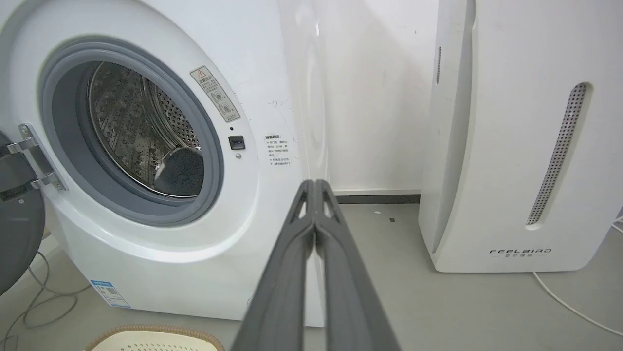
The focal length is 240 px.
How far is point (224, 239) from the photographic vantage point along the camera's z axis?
18.65 inches

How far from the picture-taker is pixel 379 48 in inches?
28.90

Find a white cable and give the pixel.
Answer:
(575, 311)

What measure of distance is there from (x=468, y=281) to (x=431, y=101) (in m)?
0.496

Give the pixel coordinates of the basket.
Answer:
[151, 341]

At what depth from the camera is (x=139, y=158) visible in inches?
27.66

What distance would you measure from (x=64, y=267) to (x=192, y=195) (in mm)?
789

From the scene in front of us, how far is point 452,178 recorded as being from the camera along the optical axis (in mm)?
547

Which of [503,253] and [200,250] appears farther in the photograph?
[503,253]

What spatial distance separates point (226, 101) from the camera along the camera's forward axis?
13.42 inches

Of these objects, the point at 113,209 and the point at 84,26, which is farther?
the point at 113,209

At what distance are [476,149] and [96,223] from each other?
81.5cm

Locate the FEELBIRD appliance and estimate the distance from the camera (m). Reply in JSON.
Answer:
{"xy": [510, 146], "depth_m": 0.447}

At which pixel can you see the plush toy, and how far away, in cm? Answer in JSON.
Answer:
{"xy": [181, 170], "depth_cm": 57.1}

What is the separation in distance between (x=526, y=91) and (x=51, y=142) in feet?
2.824

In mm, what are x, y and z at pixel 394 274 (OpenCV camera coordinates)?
(245, 293, 690)

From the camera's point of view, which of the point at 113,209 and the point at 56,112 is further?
the point at 113,209

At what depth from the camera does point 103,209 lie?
0.490 metres

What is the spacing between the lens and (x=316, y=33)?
63.4 cm

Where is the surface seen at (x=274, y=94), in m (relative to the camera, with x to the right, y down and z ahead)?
(-0.046, -0.103, 0.309)

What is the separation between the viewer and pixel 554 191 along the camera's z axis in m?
0.482
